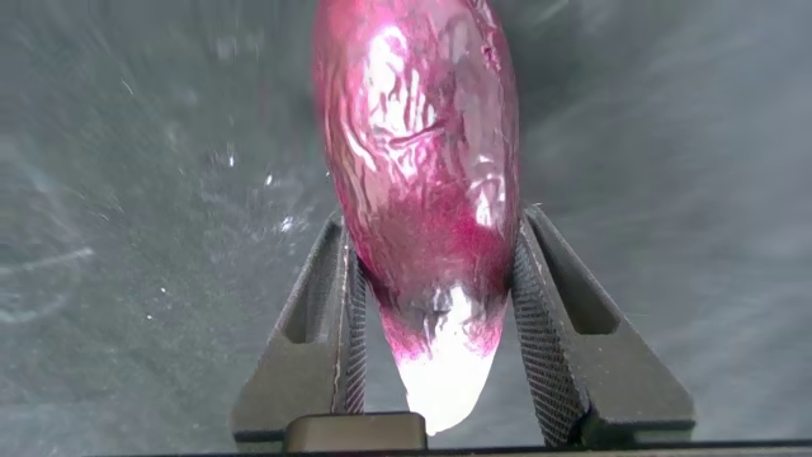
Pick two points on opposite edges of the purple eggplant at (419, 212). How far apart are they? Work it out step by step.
Actual size ~ 4.0 cm
Edges: (345, 219), (518, 204)
Size in pixels = sqrt((518 - 345)**2 + (219 - 204)**2) = 174 px
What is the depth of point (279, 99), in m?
0.134
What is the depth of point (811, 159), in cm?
17.8
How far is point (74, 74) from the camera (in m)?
0.121
